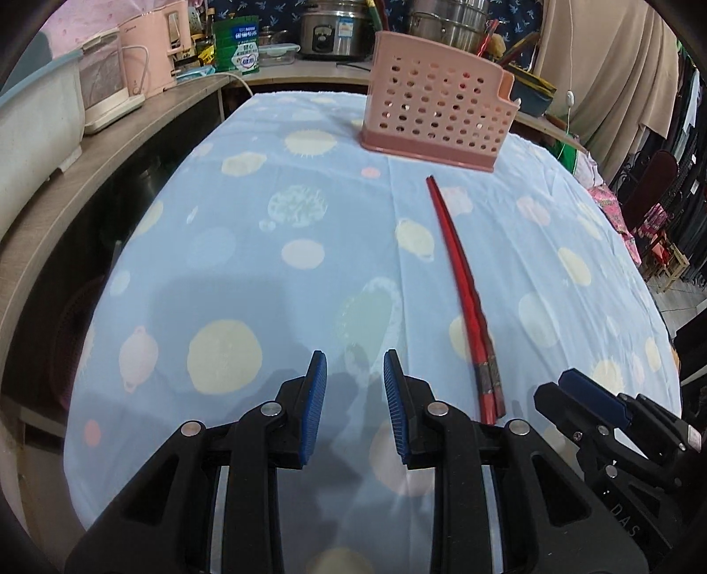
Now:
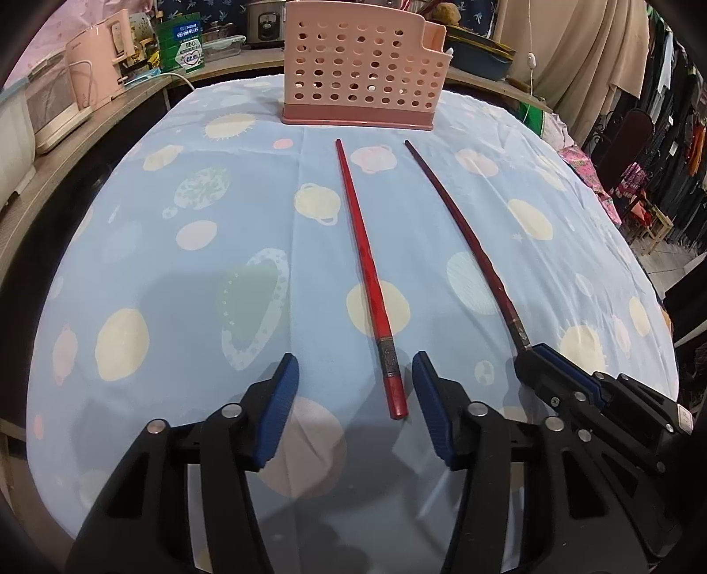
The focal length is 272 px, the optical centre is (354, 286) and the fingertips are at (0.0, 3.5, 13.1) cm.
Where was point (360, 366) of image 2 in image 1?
[460, 386]
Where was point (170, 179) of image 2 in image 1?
[257, 189]
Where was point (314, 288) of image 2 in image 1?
[425, 318]
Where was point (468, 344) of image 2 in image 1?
[534, 372]
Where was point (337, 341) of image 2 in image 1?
[445, 365]
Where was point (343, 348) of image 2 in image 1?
[446, 371]
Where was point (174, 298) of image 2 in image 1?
[288, 316]
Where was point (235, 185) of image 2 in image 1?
[331, 208]
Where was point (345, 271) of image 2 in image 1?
[446, 304]
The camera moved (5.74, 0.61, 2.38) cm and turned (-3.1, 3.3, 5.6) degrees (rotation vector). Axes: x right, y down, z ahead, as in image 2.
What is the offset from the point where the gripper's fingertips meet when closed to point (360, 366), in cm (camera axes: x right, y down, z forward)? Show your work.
Same point in image 1: (460, 386)
Lens distortion: too large to triangulate
Estimated depth ≈ 12.6 cm
Right of the camera = (x − centre x) × depth ÷ focal length = (360 − 354) × 12.6 ÷ 272 = 0.3 cm
Down from the camera = (y − centre y) × depth ÷ focal length = (366 − 286) × 12.6 ÷ 272 = 3.7 cm
Offset = (right, down, depth) − fingertips = (0.3, 3.7, 12.6) − (0.0, 3.5, 13.1) = (0.3, 0.2, -0.5) cm
Is that point where the fingertips would close? yes
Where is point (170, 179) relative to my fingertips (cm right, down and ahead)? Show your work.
Same point in image 1: (257, 189)
Lens distortion: too large to triangulate
Estimated depth ≈ 18.9 cm
Right of the camera ≈ -16.4 cm
Down from the camera ≈ -9.6 cm
Offset = (right, down, depth) − fingertips = (-16.4, -9.6, 18.9) − (0.0, 3.5, 13.1) = (-16.4, -13.1, 5.8) cm
Is that point where the fingertips would close? no
